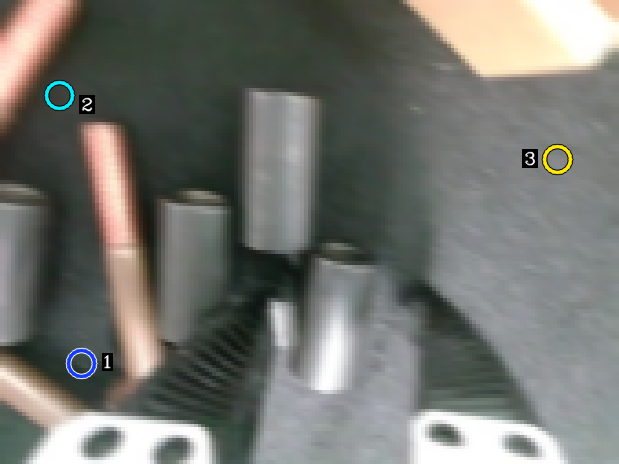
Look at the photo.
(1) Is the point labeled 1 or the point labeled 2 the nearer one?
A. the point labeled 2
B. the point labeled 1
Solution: A. the point labeled 2
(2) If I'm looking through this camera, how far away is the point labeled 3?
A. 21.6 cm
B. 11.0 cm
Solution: B. 11.0 cm
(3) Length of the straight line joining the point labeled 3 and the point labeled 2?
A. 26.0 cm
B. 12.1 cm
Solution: B. 12.1 cm
